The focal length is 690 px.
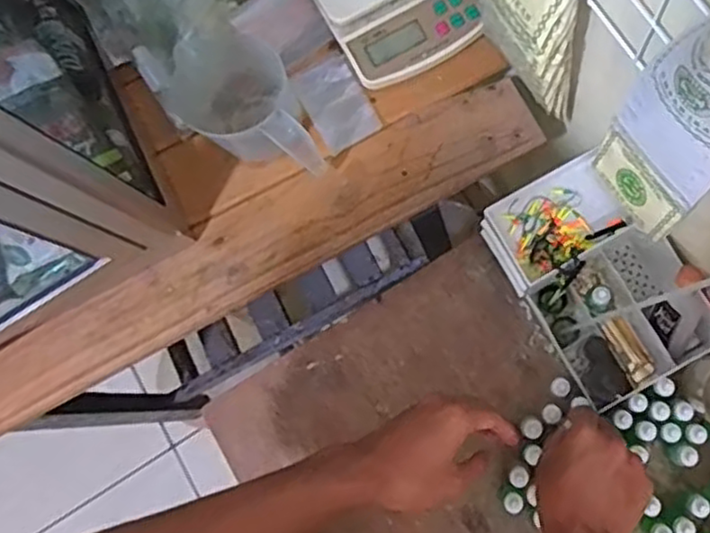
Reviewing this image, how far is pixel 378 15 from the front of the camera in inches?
27.62

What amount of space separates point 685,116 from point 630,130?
129 mm

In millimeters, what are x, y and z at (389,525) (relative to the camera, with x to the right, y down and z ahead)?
(40, 257, 722)

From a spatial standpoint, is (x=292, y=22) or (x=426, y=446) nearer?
(x=426, y=446)

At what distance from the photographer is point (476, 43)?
27.47 inches

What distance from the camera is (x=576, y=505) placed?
543 mm

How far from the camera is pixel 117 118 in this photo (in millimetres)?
714

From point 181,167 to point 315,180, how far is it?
0.453 ft

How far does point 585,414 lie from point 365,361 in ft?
0.834

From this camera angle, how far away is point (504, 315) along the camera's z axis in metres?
0.735

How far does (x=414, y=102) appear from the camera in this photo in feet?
2.337

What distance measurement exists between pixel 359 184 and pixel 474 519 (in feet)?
1.172

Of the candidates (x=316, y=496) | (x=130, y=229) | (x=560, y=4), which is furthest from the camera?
(x=130, y=229)

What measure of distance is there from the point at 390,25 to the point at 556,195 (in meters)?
0.243

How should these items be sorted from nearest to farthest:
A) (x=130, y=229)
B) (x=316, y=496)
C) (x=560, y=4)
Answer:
(x=560, y=4)
(x=316, y=496)
(x=130, y=229)

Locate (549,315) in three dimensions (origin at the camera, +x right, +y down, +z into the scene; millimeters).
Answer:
(211, 53, 726)

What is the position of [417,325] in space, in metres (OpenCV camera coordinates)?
(0.071, 0.062, 0.753)

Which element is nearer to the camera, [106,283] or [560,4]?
[560,4]

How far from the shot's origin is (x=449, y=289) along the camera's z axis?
75.0 cm

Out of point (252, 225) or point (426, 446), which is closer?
point (426, 446)

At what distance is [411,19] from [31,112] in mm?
350

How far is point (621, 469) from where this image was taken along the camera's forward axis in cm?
54.4

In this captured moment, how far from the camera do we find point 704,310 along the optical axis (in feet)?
2.000
